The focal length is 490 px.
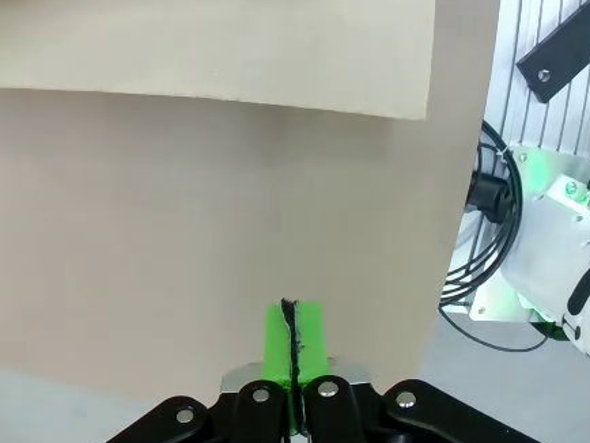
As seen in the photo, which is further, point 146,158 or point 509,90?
point 509,90

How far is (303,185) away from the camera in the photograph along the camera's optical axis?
42.5 centimetres

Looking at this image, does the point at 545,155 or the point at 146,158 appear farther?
the point at 545,155

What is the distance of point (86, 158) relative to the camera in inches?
15.14

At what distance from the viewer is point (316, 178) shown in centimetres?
42.6

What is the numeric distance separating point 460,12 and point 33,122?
1.279 ft

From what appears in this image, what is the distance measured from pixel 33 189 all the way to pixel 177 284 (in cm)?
15.3

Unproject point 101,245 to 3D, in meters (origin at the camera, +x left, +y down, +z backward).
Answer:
(0.168, 0.022, -0.406)

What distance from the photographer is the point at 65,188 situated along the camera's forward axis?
38.8 cm

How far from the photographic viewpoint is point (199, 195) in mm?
411

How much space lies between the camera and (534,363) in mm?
729

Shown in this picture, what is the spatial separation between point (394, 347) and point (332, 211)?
162 mm

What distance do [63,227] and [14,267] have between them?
0.06 meters

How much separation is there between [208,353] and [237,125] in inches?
8.43

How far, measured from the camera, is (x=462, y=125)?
43.5 cm

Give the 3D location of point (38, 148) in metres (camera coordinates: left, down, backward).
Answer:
(0.216, -0.060, -0.375)

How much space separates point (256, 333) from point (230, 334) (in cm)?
2.4

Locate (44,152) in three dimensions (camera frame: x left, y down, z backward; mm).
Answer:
(211, -57, -376)

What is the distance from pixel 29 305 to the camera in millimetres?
407

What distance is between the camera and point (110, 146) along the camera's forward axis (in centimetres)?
38.6
